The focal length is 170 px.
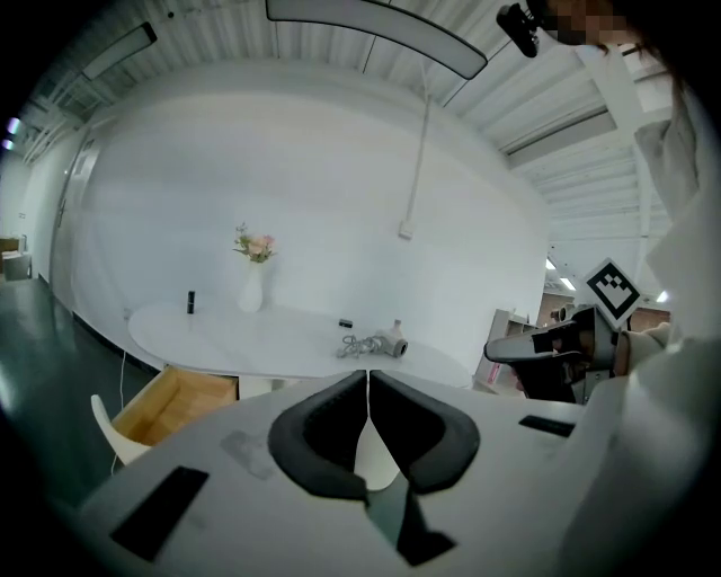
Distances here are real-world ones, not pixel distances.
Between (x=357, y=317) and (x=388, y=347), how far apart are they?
38.1 centimetres

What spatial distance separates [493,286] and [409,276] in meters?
0.816

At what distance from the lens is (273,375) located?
31.5 cm

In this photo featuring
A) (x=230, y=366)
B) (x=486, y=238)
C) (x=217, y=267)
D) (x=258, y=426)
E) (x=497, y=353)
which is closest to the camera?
(x=258, y=426)

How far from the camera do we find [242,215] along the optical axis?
0.738m

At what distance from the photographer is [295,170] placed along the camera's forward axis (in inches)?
30.62

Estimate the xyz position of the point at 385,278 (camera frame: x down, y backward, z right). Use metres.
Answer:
(-0.049, -0.953, 0.125)

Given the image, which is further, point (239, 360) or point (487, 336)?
point (487, 336)

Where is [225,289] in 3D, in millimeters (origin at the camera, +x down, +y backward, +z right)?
(8, -749, -719)

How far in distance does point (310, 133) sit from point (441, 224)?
0.979 metres

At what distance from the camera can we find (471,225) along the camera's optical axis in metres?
1.082

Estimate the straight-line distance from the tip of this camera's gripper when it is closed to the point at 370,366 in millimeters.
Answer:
399

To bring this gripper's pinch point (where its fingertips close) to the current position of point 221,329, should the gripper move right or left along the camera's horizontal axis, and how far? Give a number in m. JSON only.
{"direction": "left", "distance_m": 0.420}

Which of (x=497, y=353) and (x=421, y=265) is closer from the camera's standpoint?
(x=497, y=353)

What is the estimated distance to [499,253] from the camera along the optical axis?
46.61 inches

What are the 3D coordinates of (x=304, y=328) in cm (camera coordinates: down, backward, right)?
(15.7, -62.4, -22.5)

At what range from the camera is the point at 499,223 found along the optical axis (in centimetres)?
116.5

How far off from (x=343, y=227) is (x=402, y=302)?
0.547 meters

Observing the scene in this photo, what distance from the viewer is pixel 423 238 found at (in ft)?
3.249

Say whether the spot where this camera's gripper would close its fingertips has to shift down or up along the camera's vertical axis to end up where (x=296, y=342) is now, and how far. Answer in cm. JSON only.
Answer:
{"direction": "down", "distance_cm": 11.6}

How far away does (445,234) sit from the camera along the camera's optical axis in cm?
102.9

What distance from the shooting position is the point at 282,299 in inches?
32.66

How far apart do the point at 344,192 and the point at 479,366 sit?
166.1cm

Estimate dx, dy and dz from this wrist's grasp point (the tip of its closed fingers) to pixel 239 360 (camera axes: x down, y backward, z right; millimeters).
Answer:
(109, -204, -285)

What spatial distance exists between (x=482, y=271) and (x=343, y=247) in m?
1.051

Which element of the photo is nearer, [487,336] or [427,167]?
[427,167]

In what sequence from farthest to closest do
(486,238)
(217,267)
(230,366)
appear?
(486,238), (217,267), (230,366)
